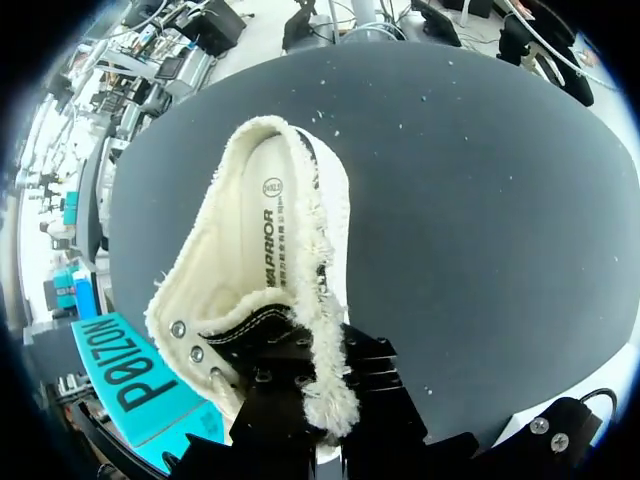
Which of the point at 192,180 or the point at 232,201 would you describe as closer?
the point at 232,201

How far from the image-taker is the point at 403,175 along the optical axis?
13.4 cm

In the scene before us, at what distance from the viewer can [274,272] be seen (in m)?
0.11

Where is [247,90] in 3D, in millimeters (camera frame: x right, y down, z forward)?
(-85, -167, 171)

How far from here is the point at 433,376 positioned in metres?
0.13

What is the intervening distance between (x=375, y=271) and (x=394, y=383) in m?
0.09

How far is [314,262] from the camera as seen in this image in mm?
96

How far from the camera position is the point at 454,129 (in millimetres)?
120

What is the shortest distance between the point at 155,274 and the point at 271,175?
0.25 meters

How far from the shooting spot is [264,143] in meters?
0.11

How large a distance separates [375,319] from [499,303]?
10.0 centimetres

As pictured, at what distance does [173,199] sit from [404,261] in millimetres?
257

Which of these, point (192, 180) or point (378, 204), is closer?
point (378, 204)

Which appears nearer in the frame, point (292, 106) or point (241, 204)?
point (241, 204)

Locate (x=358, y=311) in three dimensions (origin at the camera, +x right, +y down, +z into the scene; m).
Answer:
(0.023, 0.048, 0.147)

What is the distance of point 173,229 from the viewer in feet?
0.67

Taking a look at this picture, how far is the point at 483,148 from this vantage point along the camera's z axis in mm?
115

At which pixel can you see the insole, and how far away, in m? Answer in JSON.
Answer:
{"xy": [268, 225], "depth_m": 0.114}
